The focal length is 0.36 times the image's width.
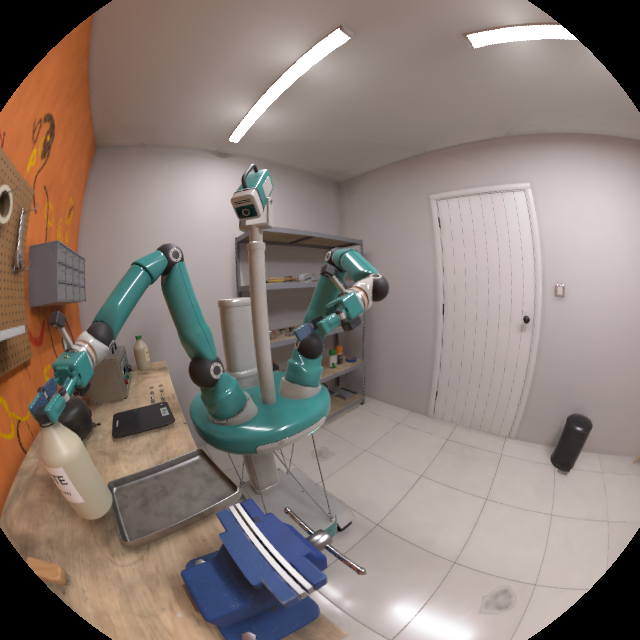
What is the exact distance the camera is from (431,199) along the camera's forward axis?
163.4cm

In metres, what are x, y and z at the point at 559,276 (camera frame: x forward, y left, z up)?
(0.963, -1.687, 0.306)

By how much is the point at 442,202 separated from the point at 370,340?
1540 mm

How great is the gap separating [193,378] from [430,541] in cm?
135.3

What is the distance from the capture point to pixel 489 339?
1.462 metres

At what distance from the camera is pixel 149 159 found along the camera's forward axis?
1.098 meters

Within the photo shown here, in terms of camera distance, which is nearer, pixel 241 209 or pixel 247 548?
pixel 247 548

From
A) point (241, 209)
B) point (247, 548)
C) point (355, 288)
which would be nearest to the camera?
point (247, 548)

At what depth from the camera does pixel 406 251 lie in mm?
1931

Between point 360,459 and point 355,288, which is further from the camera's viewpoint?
point 360,459

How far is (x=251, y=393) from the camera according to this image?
0.822 metres

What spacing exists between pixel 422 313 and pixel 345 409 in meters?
1.169

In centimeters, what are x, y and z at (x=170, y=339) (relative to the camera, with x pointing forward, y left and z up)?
(142.8, 108.9, -14.2)

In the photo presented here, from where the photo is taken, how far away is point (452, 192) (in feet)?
4.839

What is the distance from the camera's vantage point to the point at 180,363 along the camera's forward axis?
1485mm

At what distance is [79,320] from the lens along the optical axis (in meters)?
0.928

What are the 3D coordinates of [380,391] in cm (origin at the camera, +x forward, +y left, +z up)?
(235.6, -65.7, -77.6)

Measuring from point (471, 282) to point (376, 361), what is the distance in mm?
1260

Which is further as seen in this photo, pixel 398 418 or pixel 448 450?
pixel 398 418

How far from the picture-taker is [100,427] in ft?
1.439

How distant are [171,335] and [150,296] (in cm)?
32.4

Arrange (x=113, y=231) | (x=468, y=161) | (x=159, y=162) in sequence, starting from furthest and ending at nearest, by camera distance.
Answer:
1. (x=468, y=161)
2. (x=159, y=162)
3. (x=113, y=231)

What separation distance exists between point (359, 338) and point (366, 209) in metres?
1.395
